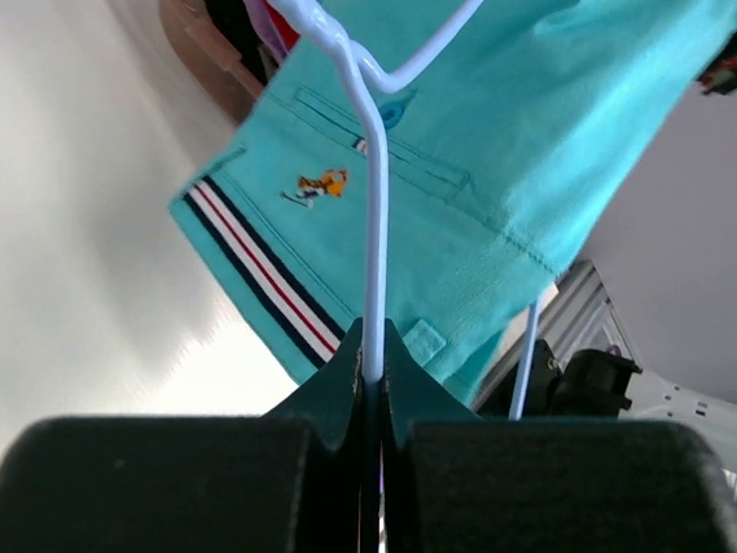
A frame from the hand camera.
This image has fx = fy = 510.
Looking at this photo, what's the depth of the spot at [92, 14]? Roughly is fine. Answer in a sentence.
The spot at [92, 14] lies at roughly 43 cm from the camera.
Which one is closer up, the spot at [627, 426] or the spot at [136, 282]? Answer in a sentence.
Of the spot at [136, 282] and the spot at [627, 426], the one nearer the lens is the spot at [627, 426].
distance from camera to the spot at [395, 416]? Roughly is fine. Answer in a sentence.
Along the camera's viewing axis, the spot at [395, 416] is 8 cm out.
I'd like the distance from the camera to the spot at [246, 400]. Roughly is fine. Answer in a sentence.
From the viewpoint of this photo, the spot at [246, 400] is 44 cm away.
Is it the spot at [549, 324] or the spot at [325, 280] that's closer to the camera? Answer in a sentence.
Of the two, the spot at [549, 324] and the spot at [325, 280], the one nearest the camera is the spot at [325, 280].
